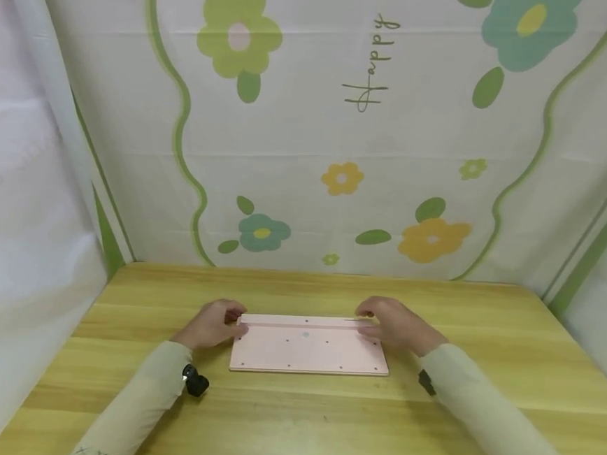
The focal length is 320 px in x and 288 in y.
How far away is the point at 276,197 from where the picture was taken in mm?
675

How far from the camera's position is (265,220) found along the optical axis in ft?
2.332

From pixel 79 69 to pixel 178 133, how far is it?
0.617ft

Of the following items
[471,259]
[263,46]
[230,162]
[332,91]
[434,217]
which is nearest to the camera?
[263,46]

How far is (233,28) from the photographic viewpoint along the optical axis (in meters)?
0.468

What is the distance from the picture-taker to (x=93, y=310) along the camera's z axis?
654 mm

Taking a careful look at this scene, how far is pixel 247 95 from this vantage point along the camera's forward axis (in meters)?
0.537

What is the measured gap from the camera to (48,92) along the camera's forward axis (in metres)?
0.492

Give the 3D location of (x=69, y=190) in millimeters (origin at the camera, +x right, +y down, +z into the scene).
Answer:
(-424, -74, 553)

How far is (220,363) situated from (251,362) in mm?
56

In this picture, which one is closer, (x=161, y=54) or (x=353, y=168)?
(x=161, y=54)

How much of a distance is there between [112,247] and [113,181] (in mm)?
180

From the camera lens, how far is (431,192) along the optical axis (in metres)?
0.670

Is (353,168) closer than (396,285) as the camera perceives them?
Yes

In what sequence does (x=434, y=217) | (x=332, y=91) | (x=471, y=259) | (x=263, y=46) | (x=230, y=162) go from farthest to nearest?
(x=471, y=259) → (x=434, y=217) → (x=230, y=162) → (x=332, y=91) → (x=263, y=46)

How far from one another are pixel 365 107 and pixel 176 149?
0.354m

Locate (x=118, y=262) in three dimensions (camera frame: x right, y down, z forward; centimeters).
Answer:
(-45.5, 9.5, 76.1)

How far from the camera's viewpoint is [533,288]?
829 millimetres

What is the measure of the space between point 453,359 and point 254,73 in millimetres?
550

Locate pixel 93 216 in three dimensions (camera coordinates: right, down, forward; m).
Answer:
(-0.422, -0.025, 0.617)

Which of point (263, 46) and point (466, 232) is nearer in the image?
point (263, 46)

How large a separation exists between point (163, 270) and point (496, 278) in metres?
0.816

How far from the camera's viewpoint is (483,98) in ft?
1.800
